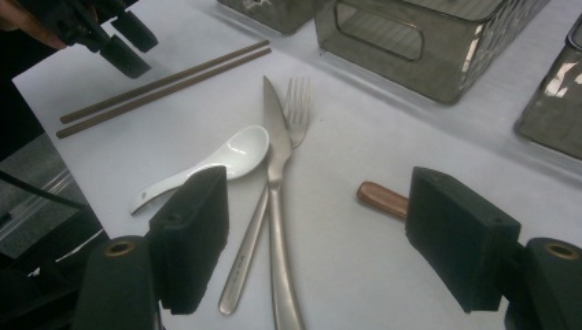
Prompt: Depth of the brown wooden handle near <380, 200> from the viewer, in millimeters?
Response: Looks like 207 millimeters.

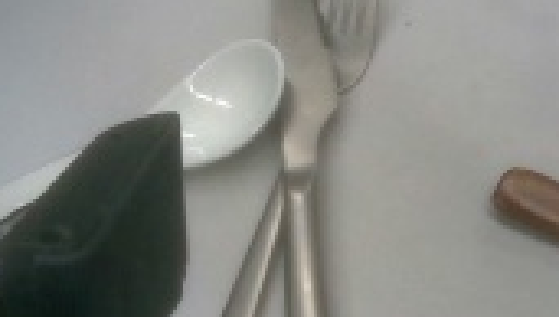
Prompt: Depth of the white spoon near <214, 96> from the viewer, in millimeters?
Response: Looks like 253 millimeters.

